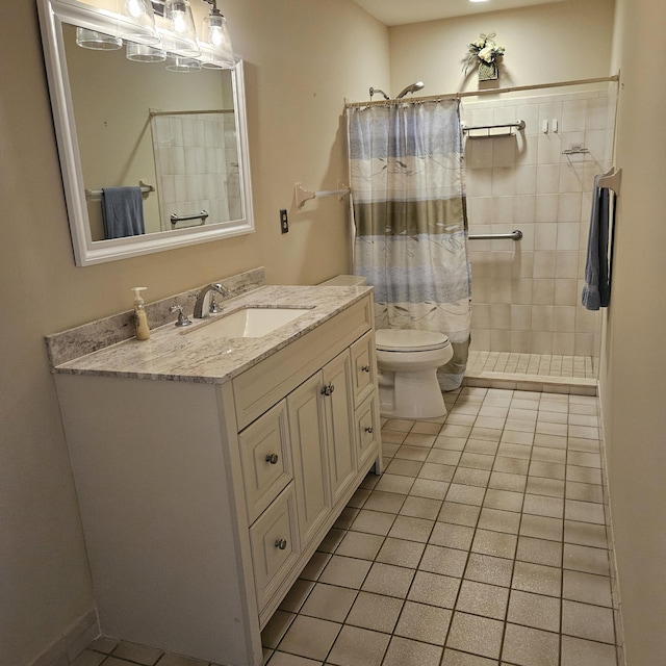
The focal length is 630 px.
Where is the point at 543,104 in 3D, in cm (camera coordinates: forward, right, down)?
(412, 139, -150)

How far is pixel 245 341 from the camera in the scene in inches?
73.0

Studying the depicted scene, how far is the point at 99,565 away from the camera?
6.09 ft

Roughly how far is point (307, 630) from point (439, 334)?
2.01 meters

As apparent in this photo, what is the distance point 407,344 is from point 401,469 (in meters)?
0.76

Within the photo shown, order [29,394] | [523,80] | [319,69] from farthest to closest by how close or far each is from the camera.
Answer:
1. [523,80]
2. [319,69]
3. [29,394]

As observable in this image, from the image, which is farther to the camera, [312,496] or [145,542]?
[312,496]

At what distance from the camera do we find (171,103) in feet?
7.15

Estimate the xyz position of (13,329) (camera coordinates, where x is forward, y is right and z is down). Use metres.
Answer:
(1.59, -0.81, -0.01)

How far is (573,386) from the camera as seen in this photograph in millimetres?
3734

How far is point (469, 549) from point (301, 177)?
1.93 metres

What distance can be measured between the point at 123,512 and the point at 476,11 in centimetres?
384

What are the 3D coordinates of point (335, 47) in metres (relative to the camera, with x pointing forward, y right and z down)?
(3.49, 0.01, -1.59)

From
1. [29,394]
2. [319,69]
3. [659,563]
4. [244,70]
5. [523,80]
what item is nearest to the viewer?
[659,563]

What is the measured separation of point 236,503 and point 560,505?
149cm

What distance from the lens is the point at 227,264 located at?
8.37 ft

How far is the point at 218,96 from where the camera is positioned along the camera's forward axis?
96.0 inches

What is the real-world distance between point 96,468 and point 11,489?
0.22 m

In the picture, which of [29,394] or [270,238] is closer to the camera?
[29,394]

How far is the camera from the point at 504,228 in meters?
4.42

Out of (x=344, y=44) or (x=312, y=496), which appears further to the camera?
(x=344, y=44)

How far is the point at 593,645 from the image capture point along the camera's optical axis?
5.80ft

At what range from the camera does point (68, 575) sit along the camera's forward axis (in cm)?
180
